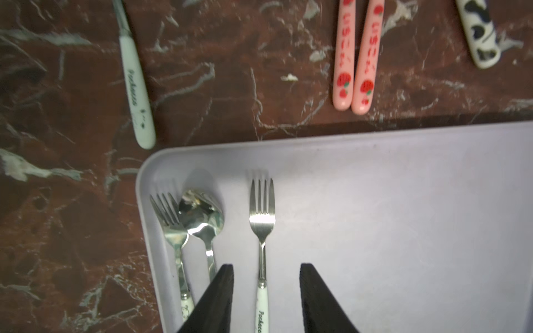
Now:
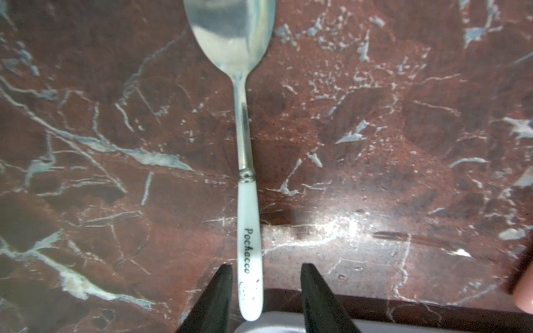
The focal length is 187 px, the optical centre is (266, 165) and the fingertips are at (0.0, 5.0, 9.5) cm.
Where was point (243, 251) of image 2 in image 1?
[130, 88]
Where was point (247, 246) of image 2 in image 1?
[131, 84]
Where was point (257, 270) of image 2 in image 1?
[142, 102]
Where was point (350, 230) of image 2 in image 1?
[211, 73]
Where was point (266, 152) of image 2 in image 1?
[139, 21]
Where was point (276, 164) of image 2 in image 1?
[148, 29]
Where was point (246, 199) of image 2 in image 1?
[126, 49]
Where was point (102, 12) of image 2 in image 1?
out of view
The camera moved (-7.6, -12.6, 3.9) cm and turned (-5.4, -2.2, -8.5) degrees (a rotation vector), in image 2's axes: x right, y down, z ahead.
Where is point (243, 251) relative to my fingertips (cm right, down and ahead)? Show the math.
Same point in image 1: (130, 88)
Lens distortion: small
With the camera's turn undone = (130, 88) rotated by (5.4, 2.2, 8.5) degrees = (149, 49)
Shift in y = 49 - 251 = -202 px
Pixels from centre = 49 - 165 = -116 px
Depth = (focal length * move down - pixels from centre * move ahead) / shift = (187 * (-12.6) - (-116) * 3.9) / (-202) = (-2356.2 - (-452.4)) / (-202) = -1903.8 / (-202) = 9.4 cm
Right of the camera ≈ -1.1 cm
Down from the camera ≈ 4.1 cm
Offset = (right, down, depth) - fingertips = (-1.1, 4.1, 9.4) - (0.0, 5.0, 9.5) = (-1.1, -0.9, -0.1) cm
Is that point where the fingertips would close? yes
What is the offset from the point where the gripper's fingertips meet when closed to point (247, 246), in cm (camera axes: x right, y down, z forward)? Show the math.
Same point in image 1: (131, 84)
Lens distortion: small
With the camera's turn undone = (131, 84) rotated by (5.4, 2.2, 8.5) degrees = (150, 45)
Shift in y = 45 - 246 = -201 px
Pixels from centre = 45 - 165 = -120 px
Depth = (focal length * move down - pixels from centre * move ahead) / shift = (187 * (-12.6) - (-120) * 3.9) / (-201) = (-2356.2 - (-468)) / (-201) = -1888.2 / (-201) = 9.4 cm
Right of the camera ≈ -0.9 cm
Down from the camera ≈ 3.8 cm
Offset = (right, down, depth) - fingertips = (-0.9, 3.8, 9.4) - (0.0, 5.0, 9.5) = (-0.9, -1.2, -0.1) cm
Is that point where the fingertips would close? maybe
